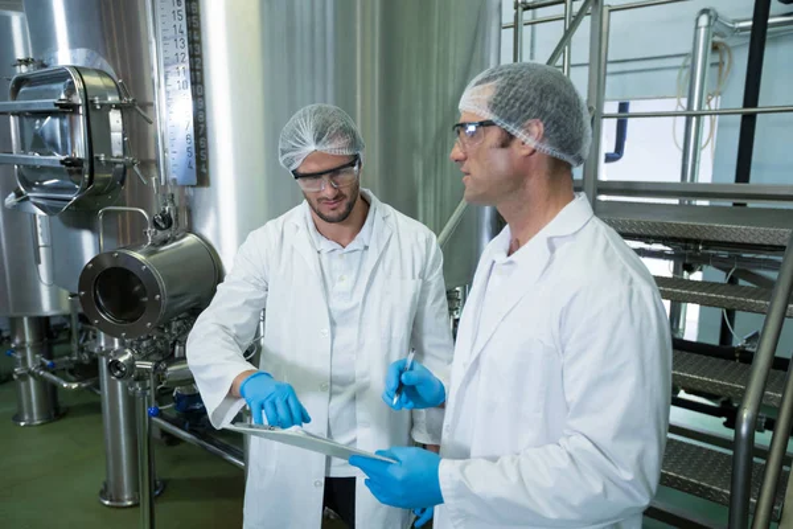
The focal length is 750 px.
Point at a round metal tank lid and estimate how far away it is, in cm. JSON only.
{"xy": [122, 294], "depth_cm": 215.2}
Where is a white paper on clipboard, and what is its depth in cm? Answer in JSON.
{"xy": [303, 441], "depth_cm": 128.2}
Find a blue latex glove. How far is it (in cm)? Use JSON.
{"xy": [403, 478], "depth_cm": 124.7}
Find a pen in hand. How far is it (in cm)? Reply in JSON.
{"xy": [406, 369], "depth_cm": 153.0}
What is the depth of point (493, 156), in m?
1.263
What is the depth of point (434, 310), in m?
1.741
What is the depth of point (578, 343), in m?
1.144
